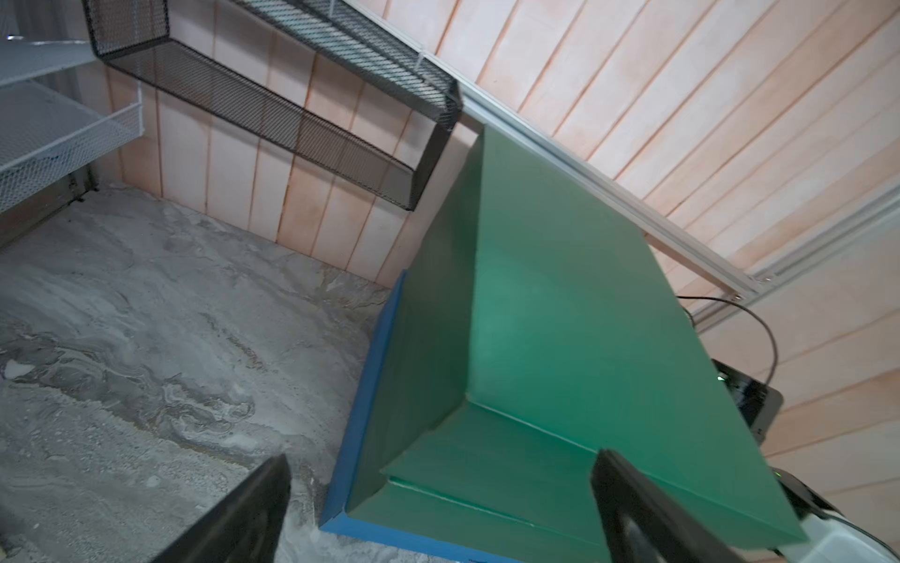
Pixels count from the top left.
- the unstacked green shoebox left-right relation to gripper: Right.
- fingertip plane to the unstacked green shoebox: 7.9cm.
